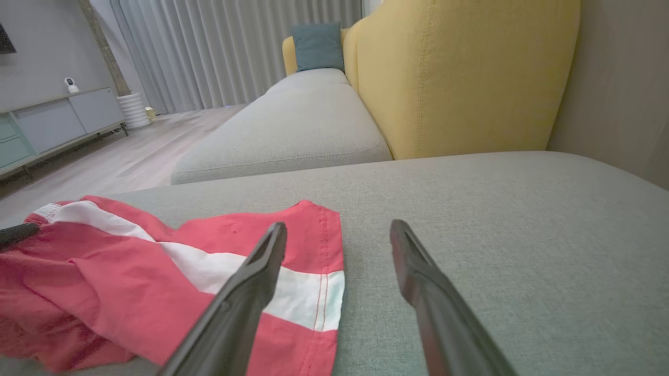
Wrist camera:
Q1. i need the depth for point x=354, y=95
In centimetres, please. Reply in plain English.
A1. The distance between the lens and point x=354, y=95 is 114.3 centimeters.

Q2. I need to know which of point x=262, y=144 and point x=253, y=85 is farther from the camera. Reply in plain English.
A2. Comparing point x=262, y=144 with point x=253, y=85, the object at greater depth is point x=253, y=85.

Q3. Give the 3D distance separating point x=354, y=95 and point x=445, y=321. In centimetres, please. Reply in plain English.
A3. The distance from point x=354, y=95 to point x=445, y=321 is 120.5 centimeters.

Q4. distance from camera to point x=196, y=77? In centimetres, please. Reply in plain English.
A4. From the viewpoint of this photo, point x=196, y=77 is 333.6 centimeters away.

